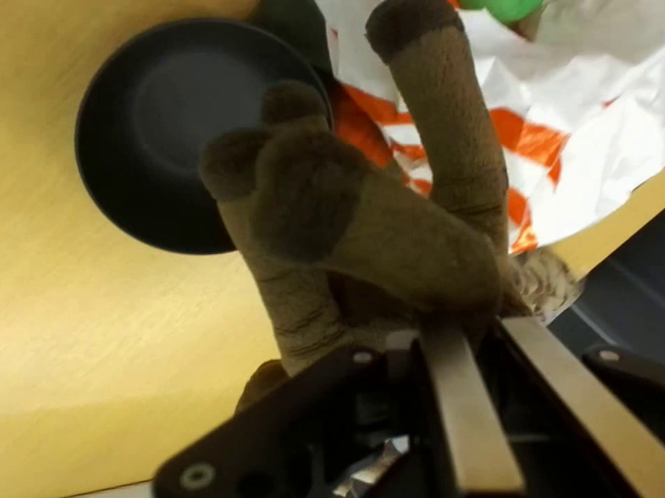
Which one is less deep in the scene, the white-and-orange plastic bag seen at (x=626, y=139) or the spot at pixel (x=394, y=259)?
spot at pixel (x=394, y=259)
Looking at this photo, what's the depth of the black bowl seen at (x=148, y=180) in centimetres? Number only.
39.3
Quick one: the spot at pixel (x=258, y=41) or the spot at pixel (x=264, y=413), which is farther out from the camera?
spot at pixel (x=258, y=41)
